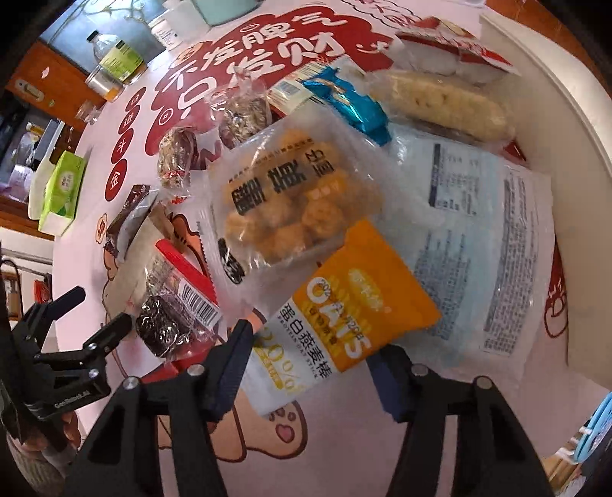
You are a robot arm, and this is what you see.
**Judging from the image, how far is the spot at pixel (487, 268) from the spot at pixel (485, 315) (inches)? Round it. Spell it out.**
One inch

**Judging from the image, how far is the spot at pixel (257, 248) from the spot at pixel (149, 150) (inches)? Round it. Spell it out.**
Nine inches

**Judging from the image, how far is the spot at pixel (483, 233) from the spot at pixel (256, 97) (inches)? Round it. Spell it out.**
Seven inches

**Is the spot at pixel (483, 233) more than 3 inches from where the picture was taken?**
Yes

